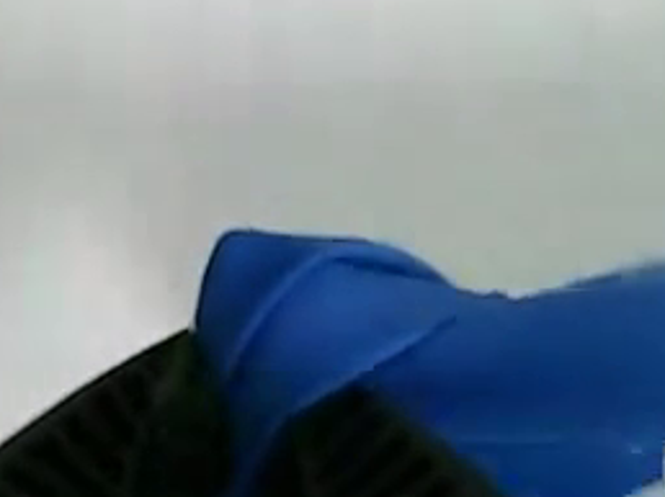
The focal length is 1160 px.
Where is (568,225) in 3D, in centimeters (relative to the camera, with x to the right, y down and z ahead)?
(4.3, -0.4, 21.5)

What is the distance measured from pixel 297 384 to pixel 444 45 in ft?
0.366

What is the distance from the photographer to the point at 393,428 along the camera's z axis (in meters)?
0.118

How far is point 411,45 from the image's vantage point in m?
0.219

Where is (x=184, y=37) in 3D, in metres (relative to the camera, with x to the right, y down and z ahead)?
(-0.029, -0.041, 0.223)

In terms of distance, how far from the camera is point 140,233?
0.721 feet

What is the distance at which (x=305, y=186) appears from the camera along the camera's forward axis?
219mm

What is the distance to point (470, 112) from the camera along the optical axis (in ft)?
0.714

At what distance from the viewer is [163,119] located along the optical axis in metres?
0.221

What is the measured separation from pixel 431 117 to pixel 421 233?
0.022 m

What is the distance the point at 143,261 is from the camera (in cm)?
21.9

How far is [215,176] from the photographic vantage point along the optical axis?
22.0 cm

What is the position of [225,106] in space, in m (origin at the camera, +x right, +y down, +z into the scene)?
(-0.020, -0.027, 0.221)

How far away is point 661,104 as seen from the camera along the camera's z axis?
0.216 m

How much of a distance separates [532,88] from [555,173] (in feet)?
0.054

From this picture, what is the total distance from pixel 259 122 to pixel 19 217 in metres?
0.050

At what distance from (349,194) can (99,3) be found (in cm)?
6.2
